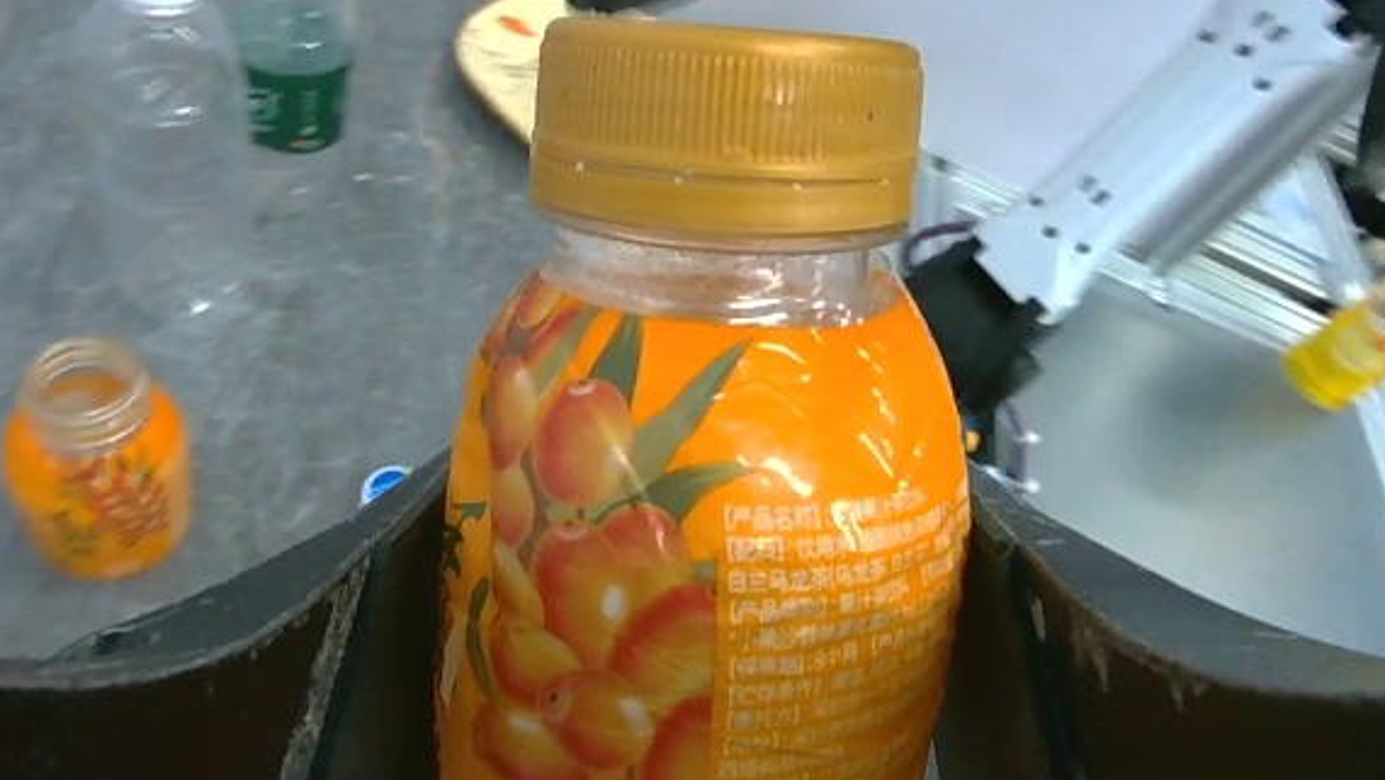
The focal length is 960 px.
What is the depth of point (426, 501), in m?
0.108
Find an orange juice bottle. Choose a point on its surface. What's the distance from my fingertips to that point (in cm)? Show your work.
Where the fingertips would meet: pixel (698, 460), depth ≈ 14.9 cm
Orange juice bottle: pixel (708, 501), depth ≈ 8.3 cm
Ahead = object depth − fingertip depth = 8.3 − 14.9 = -6.6 cm
Right of the fingertips ≈ 0.2 cm
Down from the fingertips ≈ -0.5 cm
Total distance = √(ahead² + right² + down²) = √((-6.6)² + 0.2² + (-0.5)²) = 6.6 cm
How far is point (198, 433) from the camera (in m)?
0.460
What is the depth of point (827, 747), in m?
0.089
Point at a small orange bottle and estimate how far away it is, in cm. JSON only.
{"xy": [93, 448], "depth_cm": 34.6}
